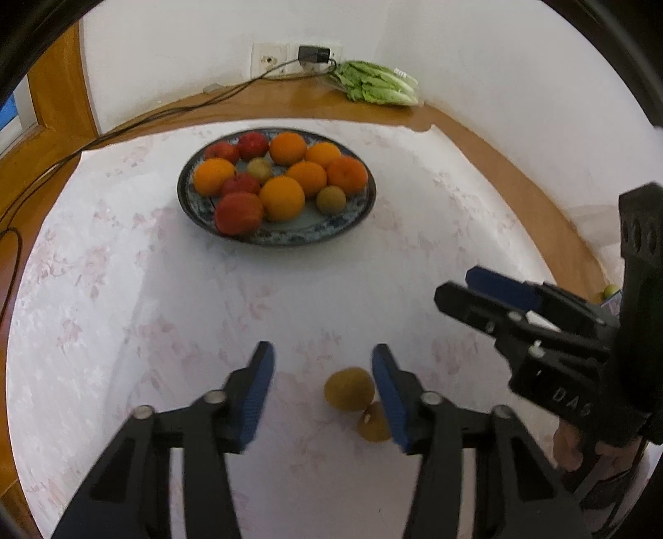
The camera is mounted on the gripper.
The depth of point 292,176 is nineteen centimetres.
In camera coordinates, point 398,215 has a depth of twenty-three centimetres.
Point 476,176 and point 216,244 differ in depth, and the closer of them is point 216,244.
